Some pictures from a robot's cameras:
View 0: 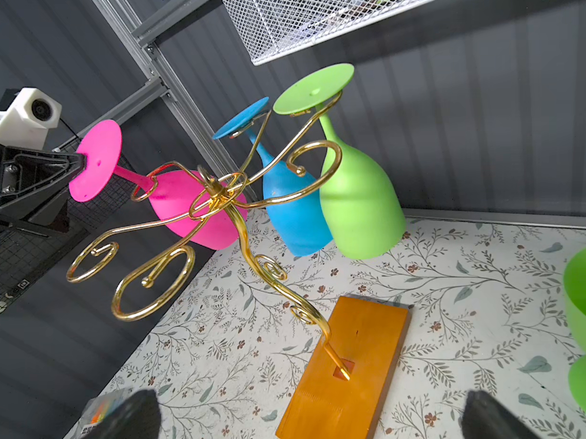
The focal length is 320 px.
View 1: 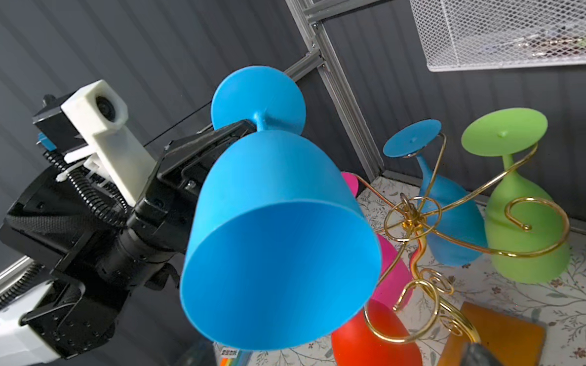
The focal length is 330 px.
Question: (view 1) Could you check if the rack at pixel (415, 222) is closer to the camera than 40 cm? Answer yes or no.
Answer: Yes

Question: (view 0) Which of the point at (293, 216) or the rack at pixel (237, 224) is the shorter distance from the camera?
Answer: The rack at pixel (237, 224)

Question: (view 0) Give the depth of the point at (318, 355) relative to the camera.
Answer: Around 46.9 cm

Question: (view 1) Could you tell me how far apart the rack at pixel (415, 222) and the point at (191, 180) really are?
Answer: Around 20.3 cm

